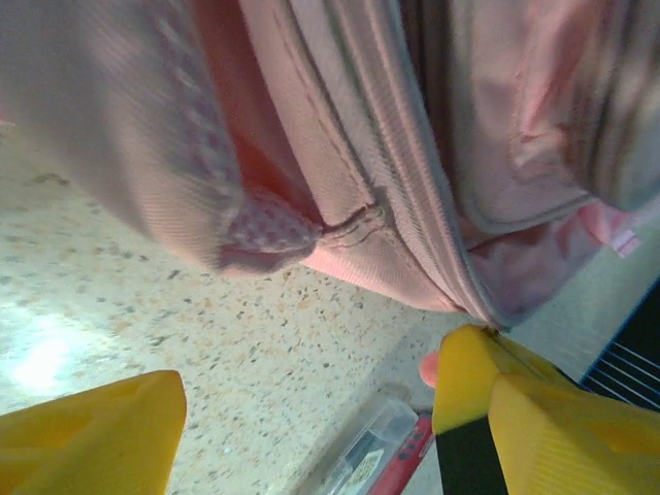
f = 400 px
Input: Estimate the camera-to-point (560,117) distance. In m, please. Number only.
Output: 0.109
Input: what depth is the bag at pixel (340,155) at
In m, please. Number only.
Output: 0.075
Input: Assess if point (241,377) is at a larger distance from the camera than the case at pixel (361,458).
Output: No.
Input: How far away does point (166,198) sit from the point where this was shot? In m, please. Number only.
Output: 0.063
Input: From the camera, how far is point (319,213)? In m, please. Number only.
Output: 0.087
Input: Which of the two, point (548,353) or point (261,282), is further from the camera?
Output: point (548,353)
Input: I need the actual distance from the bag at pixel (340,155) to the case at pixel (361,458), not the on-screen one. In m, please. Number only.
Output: 0.222
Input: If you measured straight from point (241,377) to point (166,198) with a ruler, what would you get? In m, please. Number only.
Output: 0.134
